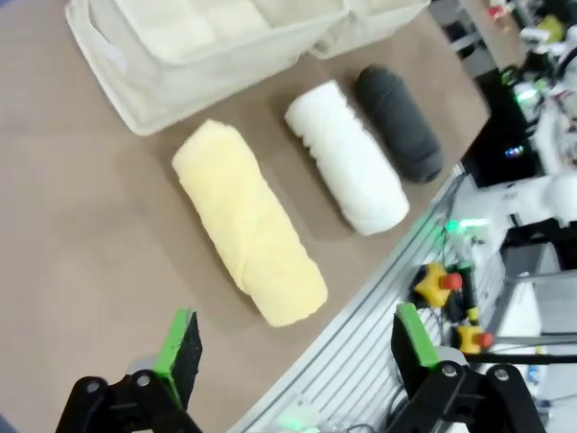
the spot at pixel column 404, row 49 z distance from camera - 68.4 centimetres
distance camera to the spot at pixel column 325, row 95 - 42.3 centimetres
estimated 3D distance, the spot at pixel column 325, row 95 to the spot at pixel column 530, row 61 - 67.6 centimetres
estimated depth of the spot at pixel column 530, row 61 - 67.6 centimetres
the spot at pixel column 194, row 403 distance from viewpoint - 33.4 centimetres
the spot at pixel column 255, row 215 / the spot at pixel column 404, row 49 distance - 58.3 centimetres
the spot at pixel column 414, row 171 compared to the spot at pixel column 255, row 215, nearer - The spot at pixel column 255, row 215
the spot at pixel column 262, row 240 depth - 34.1 centimetres
